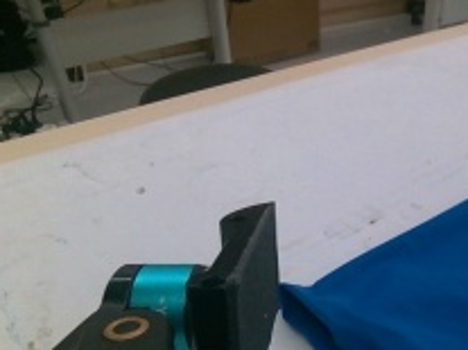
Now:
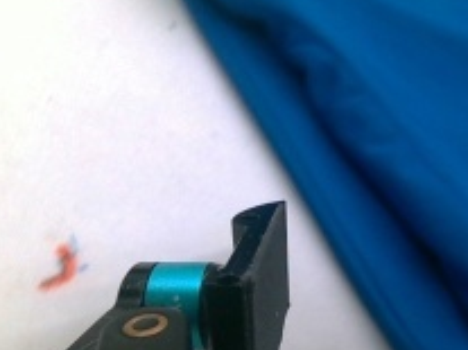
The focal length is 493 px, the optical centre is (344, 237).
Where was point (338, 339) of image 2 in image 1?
out of view
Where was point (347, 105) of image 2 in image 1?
out of view
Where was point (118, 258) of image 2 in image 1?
out of view
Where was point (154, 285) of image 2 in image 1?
on the gripper
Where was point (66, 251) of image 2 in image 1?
out of view
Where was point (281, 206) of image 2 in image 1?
on the gripper
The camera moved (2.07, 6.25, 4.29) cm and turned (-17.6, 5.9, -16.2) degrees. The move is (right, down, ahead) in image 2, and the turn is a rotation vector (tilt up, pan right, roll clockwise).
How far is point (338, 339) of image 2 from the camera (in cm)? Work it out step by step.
Match in image 1: out of view, so can't triangulate
Estimated depth: about 12.4 cm
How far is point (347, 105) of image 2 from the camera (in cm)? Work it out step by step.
Match in image 1: out of view, so can't triangulate
Estimated depth: about 14.7 cm
